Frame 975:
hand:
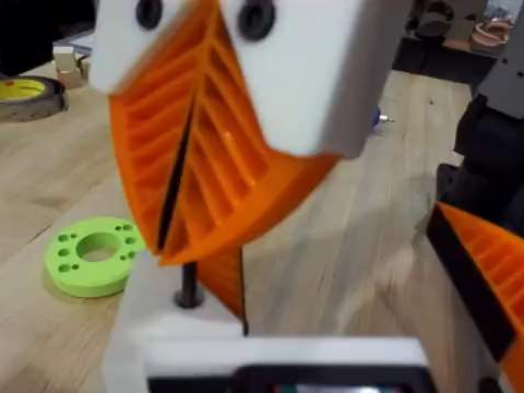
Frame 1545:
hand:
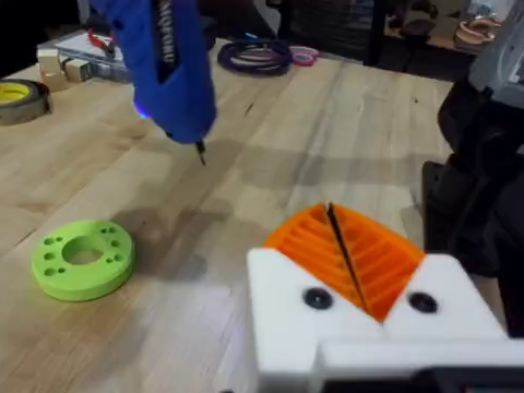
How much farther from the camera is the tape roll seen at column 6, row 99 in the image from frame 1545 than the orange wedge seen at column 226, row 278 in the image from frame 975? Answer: 394 millimetres
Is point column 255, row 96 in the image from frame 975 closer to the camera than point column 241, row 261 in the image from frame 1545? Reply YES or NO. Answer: YES
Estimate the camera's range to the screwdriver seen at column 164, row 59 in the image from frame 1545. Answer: 204 millimetres
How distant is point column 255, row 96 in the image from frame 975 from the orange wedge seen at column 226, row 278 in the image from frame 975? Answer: 85 millimetres
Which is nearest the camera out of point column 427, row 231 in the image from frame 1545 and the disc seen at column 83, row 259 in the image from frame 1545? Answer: The disc seen at column 83, row 259 in the image from frame 1545
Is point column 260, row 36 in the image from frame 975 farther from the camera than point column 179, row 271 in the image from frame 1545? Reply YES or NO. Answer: NO
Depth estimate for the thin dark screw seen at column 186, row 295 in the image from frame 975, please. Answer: 128 millimetres
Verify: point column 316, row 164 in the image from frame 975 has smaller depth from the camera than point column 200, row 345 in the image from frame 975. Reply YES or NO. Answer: NO
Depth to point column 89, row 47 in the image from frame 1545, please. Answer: 716 millimetres
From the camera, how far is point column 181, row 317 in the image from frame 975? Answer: 120 millimetres
